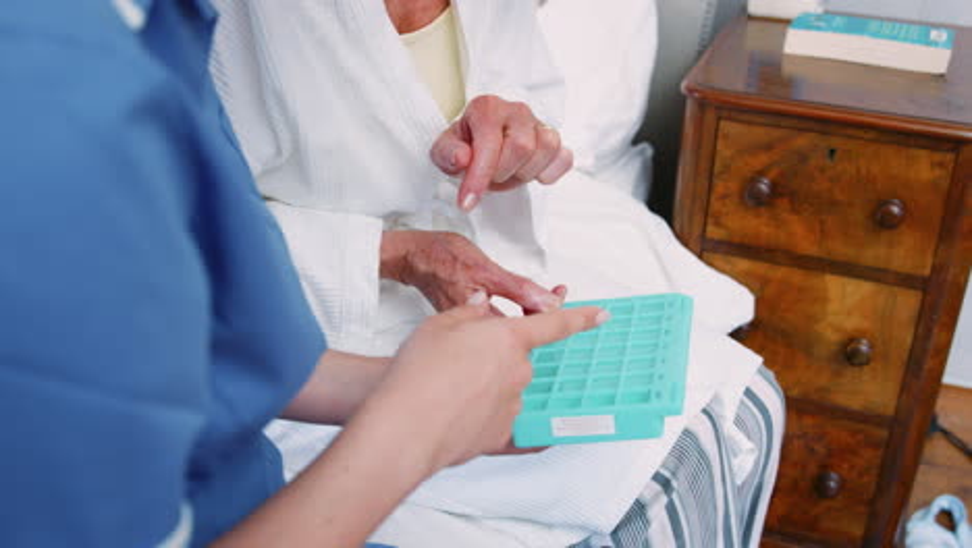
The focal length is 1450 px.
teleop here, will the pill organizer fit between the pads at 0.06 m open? no
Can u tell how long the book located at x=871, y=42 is roughly 0.21 m
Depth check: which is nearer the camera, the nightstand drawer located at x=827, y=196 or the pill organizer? the pill organizer
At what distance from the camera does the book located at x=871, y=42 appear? roughly 1.82 m
